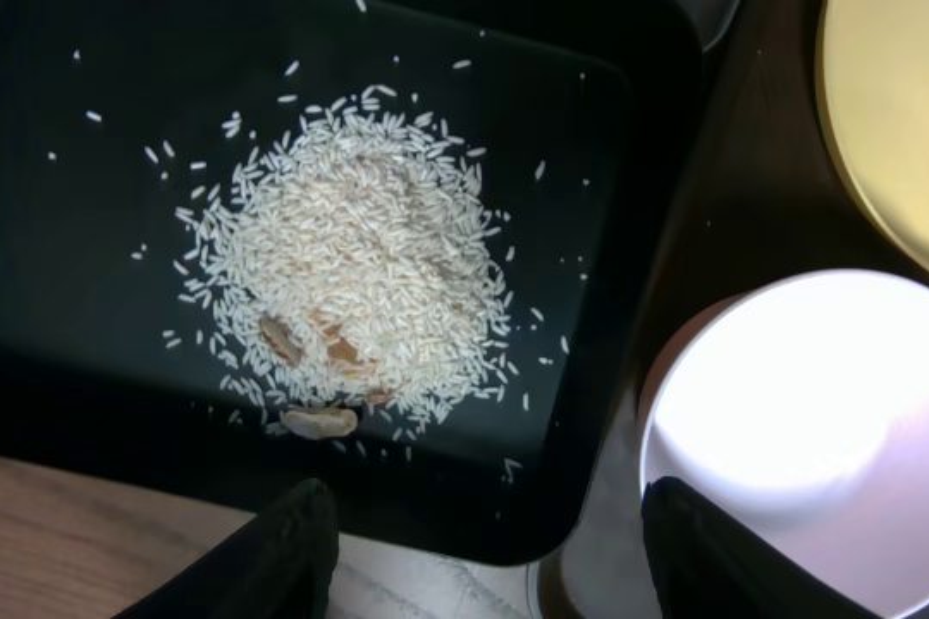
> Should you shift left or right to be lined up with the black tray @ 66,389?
left
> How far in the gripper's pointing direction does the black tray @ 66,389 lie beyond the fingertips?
about 4.2 in
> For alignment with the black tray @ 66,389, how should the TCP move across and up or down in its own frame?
6.3 in to the left, 1.9 in down
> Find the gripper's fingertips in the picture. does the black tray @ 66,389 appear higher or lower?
higher
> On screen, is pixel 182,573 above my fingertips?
no
